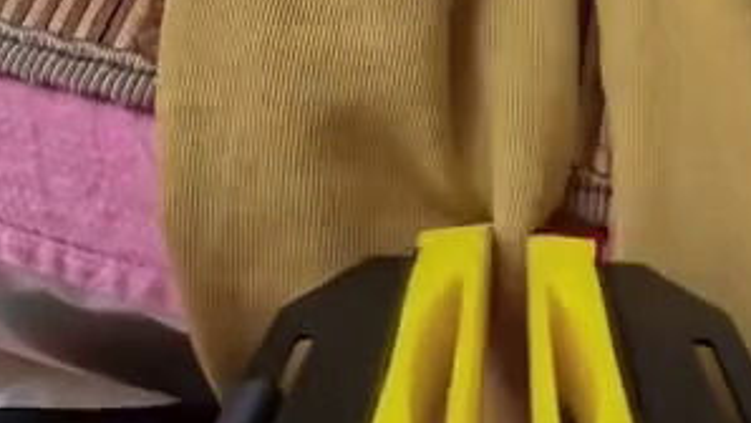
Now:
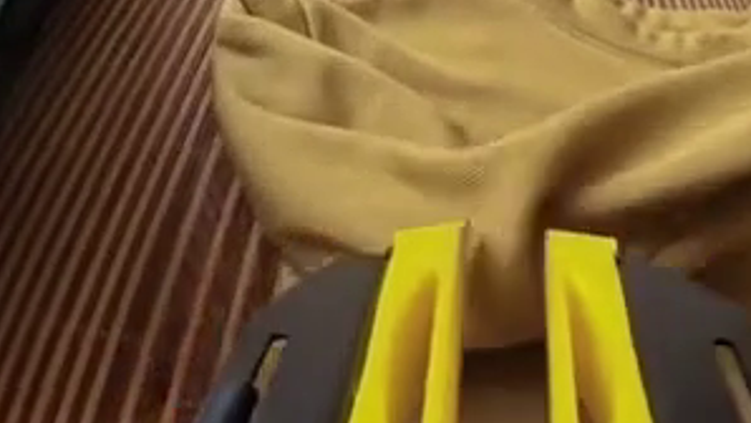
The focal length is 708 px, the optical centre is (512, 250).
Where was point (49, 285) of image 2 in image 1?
out of view
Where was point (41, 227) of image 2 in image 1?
out of view
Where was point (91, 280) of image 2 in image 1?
out of view
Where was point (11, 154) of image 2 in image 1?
out of view
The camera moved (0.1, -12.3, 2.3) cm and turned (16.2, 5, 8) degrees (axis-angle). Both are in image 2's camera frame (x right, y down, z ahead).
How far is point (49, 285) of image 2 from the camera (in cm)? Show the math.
In image 1: out of view, so can't triangulate
Depth ≈ 21.4 cm
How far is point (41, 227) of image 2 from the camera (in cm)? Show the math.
In image 1: out of view, so can't triangulate
Depth ≈ 22.6 cm
